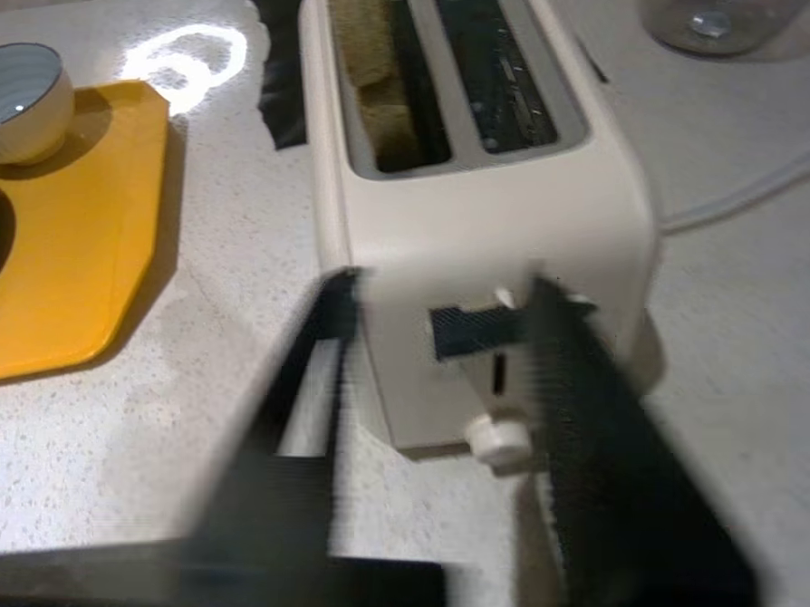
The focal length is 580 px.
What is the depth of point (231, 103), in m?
0.53
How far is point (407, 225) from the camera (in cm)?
20.9
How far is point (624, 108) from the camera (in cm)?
47.4
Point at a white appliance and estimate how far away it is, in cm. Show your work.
Pixel: (534, 200)
Edge pixels: (318, 235), (651, 202)
Size in pixels = sqrt((651 - 318)**2 + (235 - 202)**2) = 335 px
True size ~ 11.9 cm
Distance = focal length * true size / size in pixels = 580 * 11.9 / 335 = 20.6 cm
